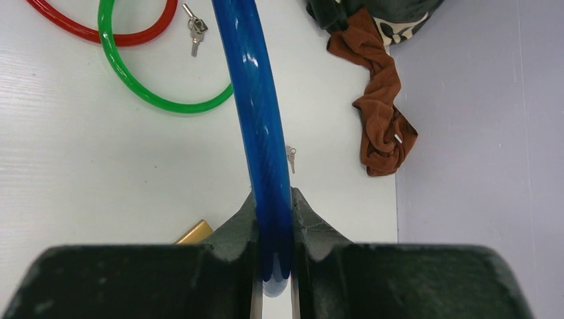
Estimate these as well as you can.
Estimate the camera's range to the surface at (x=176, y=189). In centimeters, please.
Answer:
about 35.6 cm
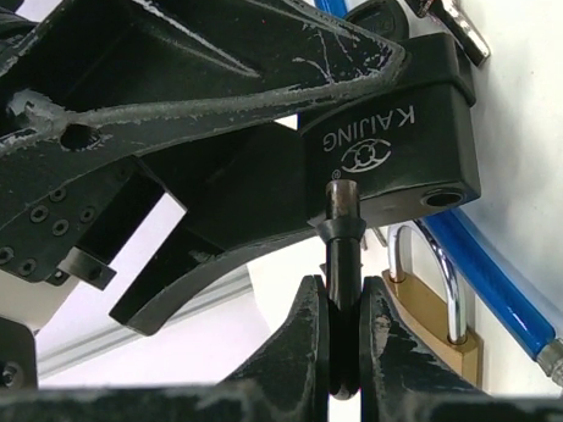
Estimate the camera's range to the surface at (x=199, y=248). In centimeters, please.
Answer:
about 20.7 cm
